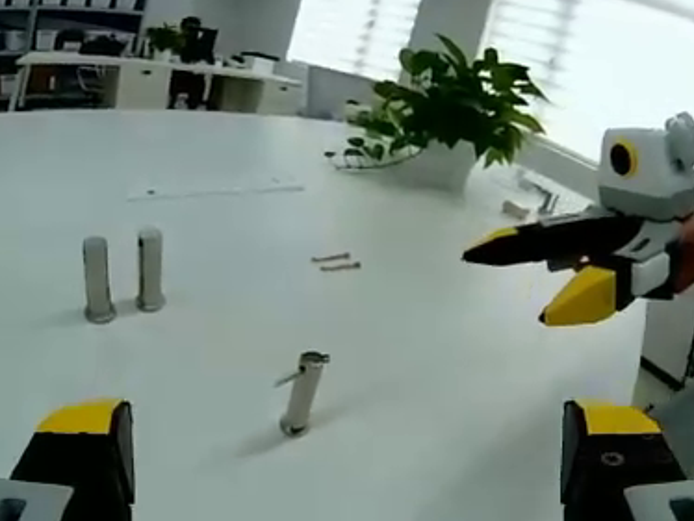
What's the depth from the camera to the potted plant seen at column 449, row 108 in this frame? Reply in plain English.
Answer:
Depth: 81.3 cm.
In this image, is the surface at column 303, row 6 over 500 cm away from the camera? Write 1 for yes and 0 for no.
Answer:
0
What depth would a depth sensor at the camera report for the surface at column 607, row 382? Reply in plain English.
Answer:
Estimated at 35.7 cm.
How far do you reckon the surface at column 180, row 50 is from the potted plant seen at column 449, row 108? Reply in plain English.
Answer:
Roughly 302.5 cm in a straight line.
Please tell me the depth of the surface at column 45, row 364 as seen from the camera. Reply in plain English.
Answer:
It's roughly 20.3 cm from the lens.
